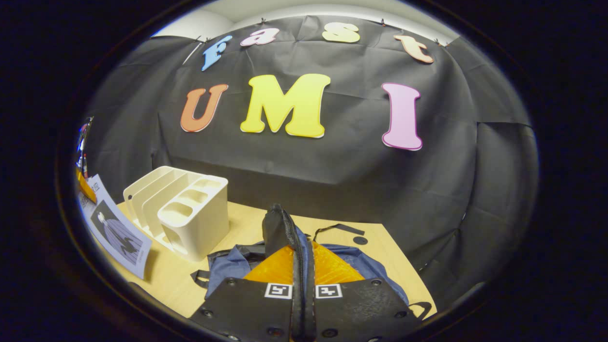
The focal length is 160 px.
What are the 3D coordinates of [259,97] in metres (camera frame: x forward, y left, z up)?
(0.633, 0.194, 0.381)

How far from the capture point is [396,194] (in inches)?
22.25

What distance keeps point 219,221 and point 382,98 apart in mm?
762

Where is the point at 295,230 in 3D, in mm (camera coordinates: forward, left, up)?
(143, 8, -64)

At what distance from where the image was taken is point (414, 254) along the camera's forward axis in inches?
21.46

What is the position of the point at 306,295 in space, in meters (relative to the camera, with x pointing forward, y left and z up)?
(0.058, -0.002, -0.072)

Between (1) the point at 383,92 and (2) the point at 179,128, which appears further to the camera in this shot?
(2) the point at 179,128

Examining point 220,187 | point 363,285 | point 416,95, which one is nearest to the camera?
point 363,285

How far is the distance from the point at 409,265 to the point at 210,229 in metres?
0.601

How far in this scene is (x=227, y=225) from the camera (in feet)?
1.469

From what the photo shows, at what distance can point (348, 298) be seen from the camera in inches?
1.89

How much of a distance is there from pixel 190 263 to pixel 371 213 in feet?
2.230

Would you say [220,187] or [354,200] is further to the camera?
[354,200]

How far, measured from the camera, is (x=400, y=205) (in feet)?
1.854

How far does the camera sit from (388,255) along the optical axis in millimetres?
398

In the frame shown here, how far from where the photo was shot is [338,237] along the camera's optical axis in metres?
0.511

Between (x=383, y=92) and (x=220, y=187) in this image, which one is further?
(x=383, y=92)

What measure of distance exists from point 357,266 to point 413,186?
0.434m

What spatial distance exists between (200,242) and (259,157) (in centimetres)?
44.3

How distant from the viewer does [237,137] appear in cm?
65.7

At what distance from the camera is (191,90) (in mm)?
680

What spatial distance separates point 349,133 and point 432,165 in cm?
38.3

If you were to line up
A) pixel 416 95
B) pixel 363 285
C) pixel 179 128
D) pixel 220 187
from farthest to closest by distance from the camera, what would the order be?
pixel 179 128, pixel 416 95, pixel 220 187, pixel 363 285
